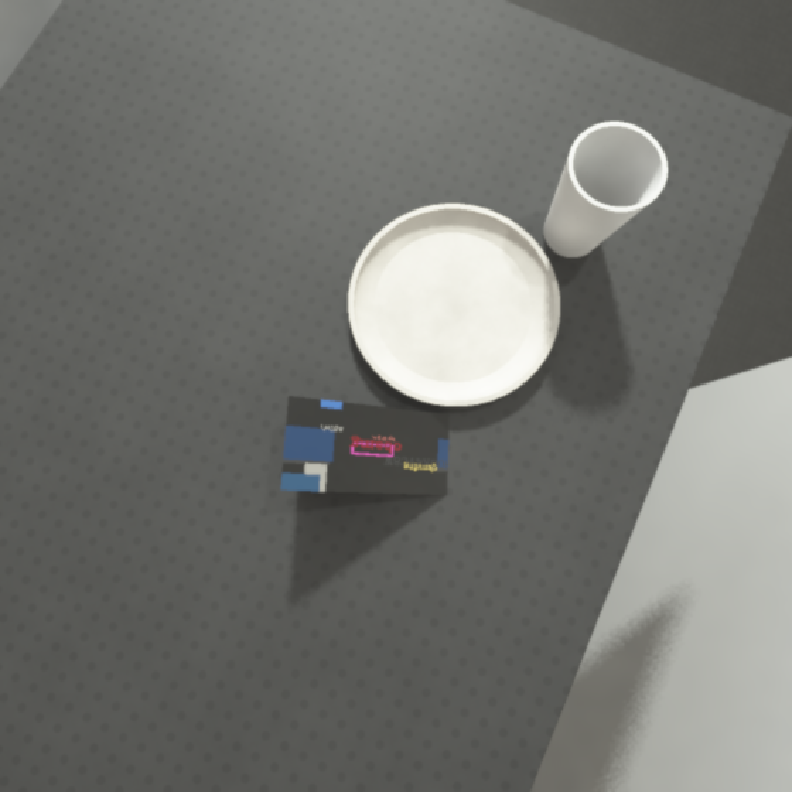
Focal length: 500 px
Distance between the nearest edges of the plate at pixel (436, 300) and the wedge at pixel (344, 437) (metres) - 0.007 meters
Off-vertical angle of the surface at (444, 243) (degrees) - 90°
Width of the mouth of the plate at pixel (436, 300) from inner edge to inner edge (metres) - 0.163 meters
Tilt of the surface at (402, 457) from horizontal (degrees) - 28°
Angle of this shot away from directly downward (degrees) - 10°
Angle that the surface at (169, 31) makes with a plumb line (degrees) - 90°
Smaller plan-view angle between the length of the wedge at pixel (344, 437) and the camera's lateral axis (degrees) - 2°
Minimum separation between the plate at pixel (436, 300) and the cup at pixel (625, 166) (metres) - 0.013 meters
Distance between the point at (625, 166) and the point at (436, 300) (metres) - 0.170 meters
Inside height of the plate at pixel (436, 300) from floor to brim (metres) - 0.010 meters
